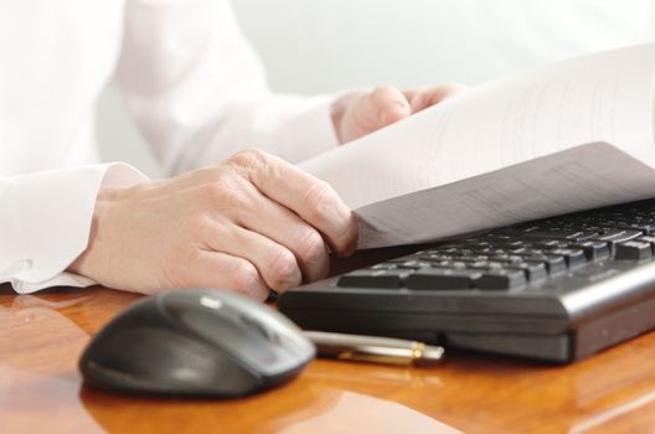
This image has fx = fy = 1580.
For this image, determine the depth of the pen at <374, 349>.
Answer:
Approximately 722mm.
Let me know whether the black computer mouse at <196, 346> is farther from the camera than 350mm.
Answer:
Yep.
Estimate the distance from the camera to the keyboard key at <442, 279>.
Answer:
Approximately 734mm.
Judging from the image, how far is the black computer mouse at <196, 346> from the keyboard key at <442, 279>?
Answer:
Approximately 132mm.
What's the camera's distance to the point at <68, 258>?
Answer:
Approximately 959mm.
If you stretched a string from the pen at <374, 349> straight to the point at <576, 305>, how long would it be?
Answer:
Approximately 95mm.
